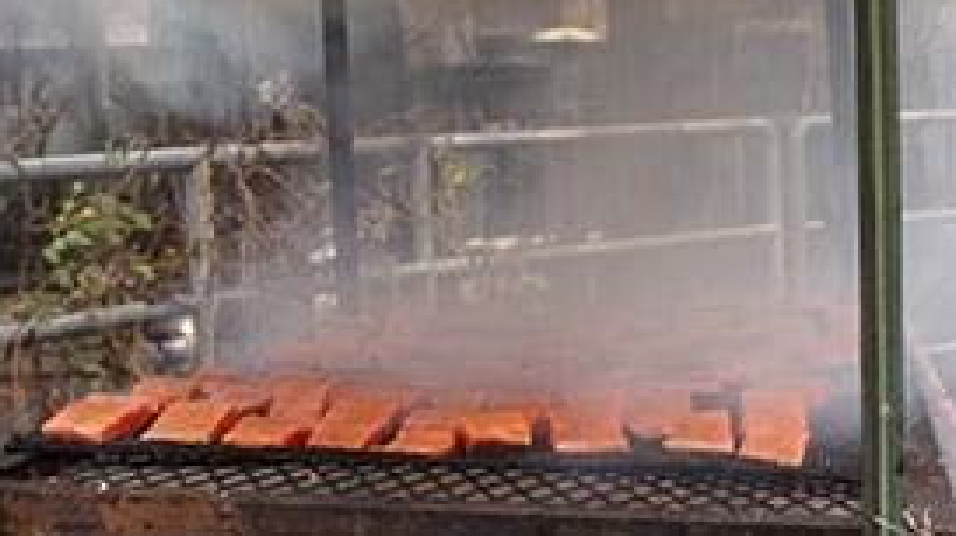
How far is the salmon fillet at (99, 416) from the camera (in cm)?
284.6
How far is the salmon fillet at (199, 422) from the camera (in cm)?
283.2
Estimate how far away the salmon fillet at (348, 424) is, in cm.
281.2
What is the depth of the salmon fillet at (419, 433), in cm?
272.7
